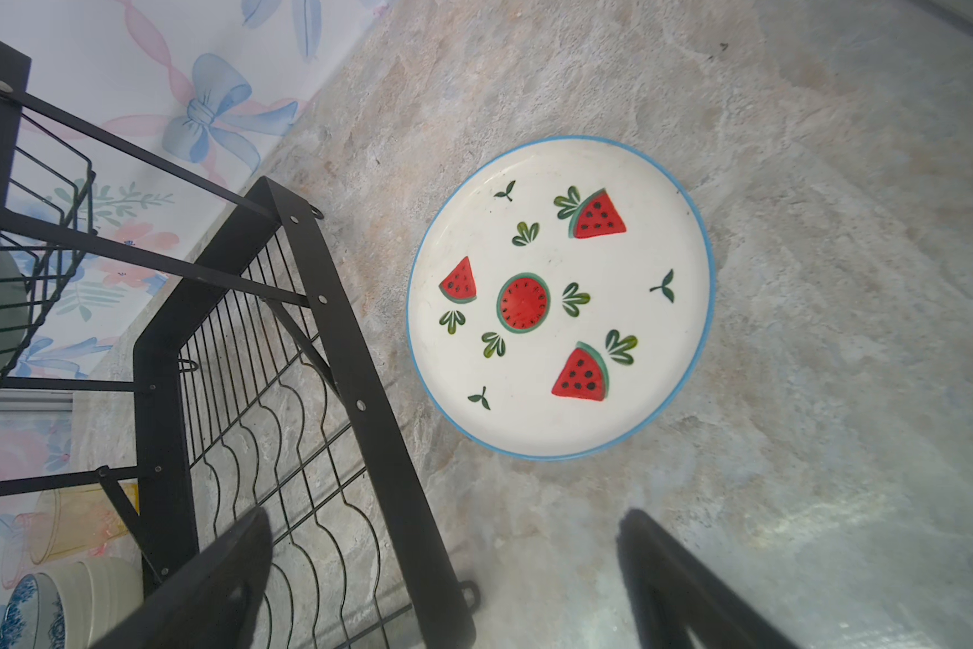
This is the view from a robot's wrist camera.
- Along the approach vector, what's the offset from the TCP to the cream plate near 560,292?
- approx. 6.7 in
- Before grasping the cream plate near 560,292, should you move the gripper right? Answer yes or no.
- yes
